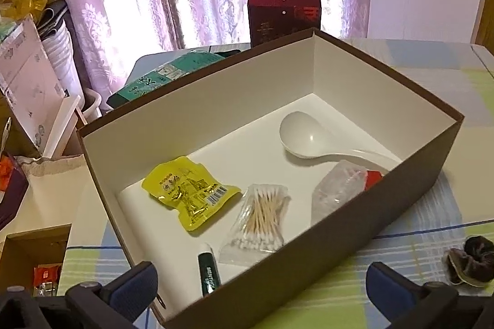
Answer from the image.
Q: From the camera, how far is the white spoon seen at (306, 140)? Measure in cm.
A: Maybe 44 cm.
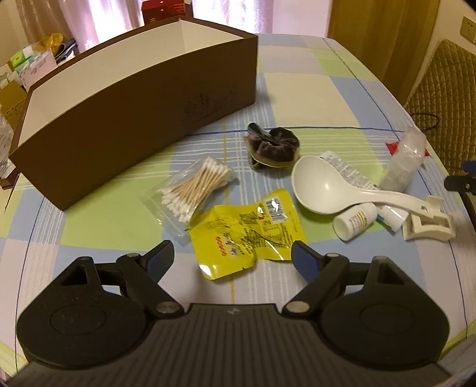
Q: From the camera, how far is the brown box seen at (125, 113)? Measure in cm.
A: Maybe 21 cm.
